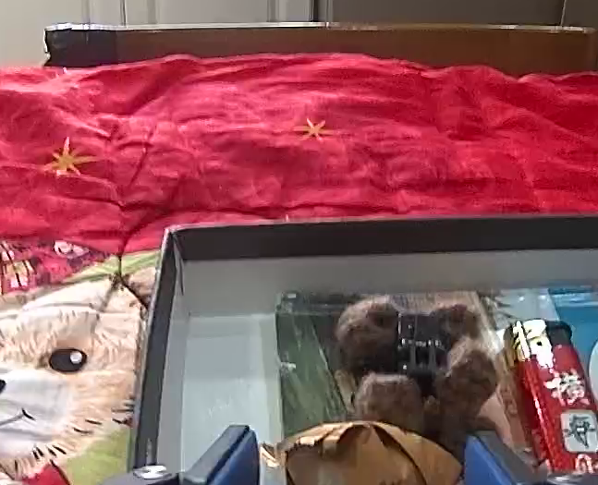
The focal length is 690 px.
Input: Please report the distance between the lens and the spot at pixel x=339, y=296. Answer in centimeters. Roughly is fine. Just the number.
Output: 25
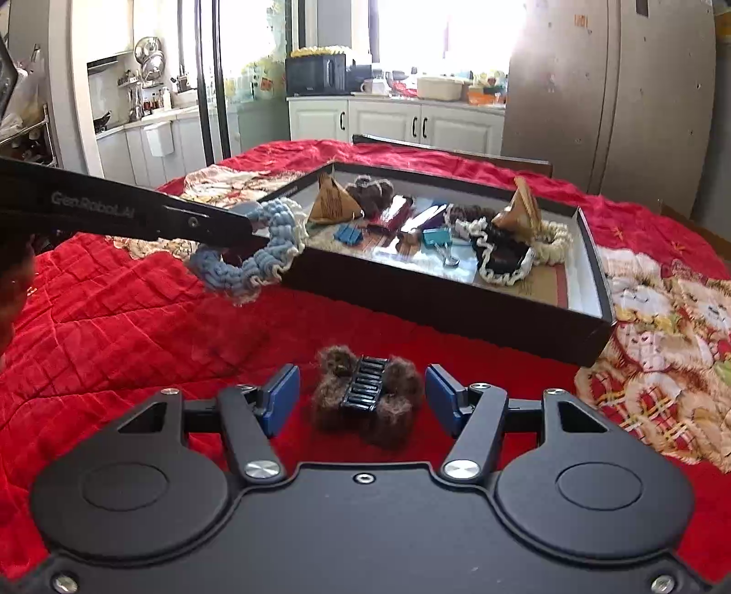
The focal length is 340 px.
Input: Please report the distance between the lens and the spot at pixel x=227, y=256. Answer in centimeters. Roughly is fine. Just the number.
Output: 17
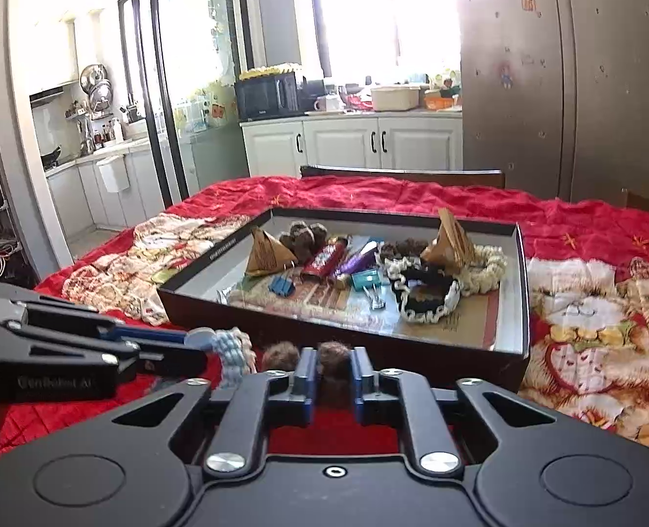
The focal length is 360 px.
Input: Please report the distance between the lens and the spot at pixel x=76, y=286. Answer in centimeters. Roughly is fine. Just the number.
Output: 44
